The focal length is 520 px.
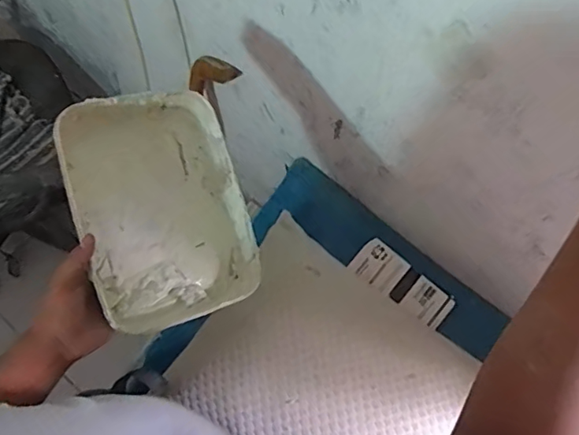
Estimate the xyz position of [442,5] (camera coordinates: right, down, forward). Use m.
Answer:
(0.161, -0.224, 0.543)

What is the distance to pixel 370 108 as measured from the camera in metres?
0.759

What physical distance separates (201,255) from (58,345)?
0.191 m

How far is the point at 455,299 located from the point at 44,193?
92.1cm

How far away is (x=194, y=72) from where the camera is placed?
3.269 ft

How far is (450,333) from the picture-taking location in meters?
0.935

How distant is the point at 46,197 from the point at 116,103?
2.303 feet

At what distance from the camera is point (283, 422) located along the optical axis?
70.9 cm

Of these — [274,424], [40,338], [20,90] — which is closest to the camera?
[40,338]

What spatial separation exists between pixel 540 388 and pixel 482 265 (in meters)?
0.551

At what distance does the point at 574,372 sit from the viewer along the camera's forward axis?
37.2 cm

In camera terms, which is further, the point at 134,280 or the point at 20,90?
the point at 20,90

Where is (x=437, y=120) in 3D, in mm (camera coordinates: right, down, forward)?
(195, -128, 682)

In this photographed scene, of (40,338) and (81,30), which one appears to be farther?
(81,30)

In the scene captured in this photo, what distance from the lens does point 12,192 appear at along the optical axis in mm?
1087

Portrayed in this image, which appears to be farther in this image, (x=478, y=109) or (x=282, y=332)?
(x=282, y=332)

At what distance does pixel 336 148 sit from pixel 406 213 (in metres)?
0.170

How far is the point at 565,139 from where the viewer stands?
22.50 inches

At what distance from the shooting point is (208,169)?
694 mm

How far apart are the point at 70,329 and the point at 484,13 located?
53.5cm

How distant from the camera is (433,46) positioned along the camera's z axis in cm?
59.6

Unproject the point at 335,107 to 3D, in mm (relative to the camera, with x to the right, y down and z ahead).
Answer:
(74, -174, 819)

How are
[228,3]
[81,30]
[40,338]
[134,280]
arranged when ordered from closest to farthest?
[40,338]
[134,280]
[228,3]
[81,30]
